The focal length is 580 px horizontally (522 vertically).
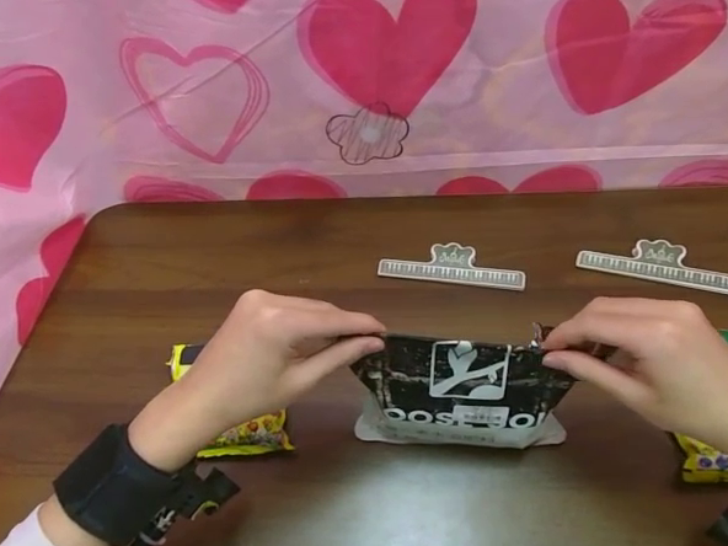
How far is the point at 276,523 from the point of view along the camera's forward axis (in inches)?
17.44

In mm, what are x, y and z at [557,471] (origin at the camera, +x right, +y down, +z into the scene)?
(154, 175, 460)

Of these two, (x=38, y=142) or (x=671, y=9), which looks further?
(x=38, y=142)

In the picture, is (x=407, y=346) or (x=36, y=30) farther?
(x=36, y=30)

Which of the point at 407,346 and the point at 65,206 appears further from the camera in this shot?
the point at 65,206

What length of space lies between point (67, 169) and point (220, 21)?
25.4 cm

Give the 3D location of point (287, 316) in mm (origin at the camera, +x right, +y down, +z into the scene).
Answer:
(-44, 28, 333)

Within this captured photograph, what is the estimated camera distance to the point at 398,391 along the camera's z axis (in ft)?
1.359

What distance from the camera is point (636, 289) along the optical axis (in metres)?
0.569

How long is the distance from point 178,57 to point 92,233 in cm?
27.3

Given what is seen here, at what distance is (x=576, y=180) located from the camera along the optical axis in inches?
25.89

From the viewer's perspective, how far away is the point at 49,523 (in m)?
0.324

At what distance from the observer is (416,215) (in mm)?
666

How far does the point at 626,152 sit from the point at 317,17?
0.361m

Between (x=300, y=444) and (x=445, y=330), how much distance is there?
17.7 centimetres

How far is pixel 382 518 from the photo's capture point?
441mm

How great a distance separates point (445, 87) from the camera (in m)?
0.565

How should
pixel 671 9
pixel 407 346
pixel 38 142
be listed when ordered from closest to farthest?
pixel 407 346
pixel 671 9
pixel 38 142

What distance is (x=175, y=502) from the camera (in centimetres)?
34.9

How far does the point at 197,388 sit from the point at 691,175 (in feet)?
1.958

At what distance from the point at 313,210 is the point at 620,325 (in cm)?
42.0

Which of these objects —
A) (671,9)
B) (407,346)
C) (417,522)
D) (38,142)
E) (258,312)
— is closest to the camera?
(258,312)

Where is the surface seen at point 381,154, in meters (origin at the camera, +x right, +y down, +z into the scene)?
(0.018, -0.142, 0.624)
